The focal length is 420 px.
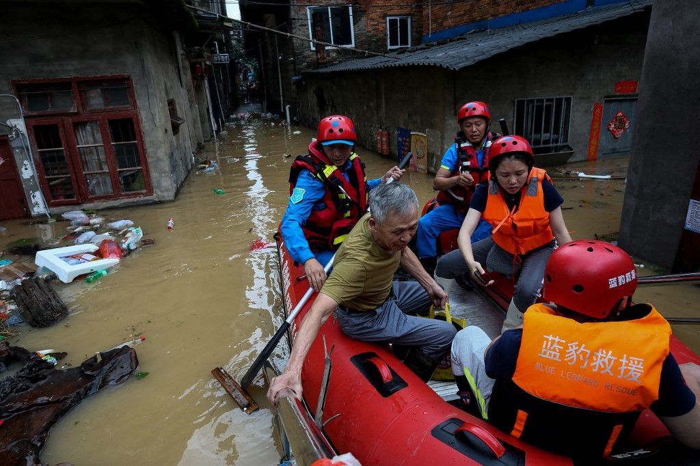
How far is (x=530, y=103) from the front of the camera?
10.4 metres

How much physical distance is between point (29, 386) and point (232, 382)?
175cm

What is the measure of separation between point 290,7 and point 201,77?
5.17 meters

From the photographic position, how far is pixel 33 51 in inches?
300

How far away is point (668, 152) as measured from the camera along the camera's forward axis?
4.82m

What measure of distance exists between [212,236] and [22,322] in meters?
3.00

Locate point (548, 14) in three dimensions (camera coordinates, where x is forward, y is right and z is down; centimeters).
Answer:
(1234, 578, -636)

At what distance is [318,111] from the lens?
2009 cm

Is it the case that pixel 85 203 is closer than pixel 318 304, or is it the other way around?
pixel 318 304

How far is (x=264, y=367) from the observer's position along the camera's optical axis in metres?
3.49

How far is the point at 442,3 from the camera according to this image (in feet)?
57.3

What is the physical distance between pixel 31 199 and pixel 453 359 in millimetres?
9279

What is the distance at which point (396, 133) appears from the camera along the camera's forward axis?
489 inches

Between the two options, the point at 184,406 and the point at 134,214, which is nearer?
the point at 184,406

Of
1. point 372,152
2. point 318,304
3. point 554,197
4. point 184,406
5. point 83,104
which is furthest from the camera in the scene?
point 372,152

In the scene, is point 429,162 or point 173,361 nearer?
point 173,361

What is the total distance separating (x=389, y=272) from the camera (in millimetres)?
2465

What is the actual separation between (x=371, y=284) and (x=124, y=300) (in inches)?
162

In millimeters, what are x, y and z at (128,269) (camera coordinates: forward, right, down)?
(6105, -3196, 527)

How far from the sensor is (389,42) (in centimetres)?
2003

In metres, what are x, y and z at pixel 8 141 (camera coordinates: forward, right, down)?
(7.95, -6.40, -1.71)

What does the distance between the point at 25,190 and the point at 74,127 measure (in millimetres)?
1603

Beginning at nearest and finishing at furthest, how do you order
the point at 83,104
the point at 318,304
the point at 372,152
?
1. the point at 318,304
2. the point at 83,104
3. the point at 372,152
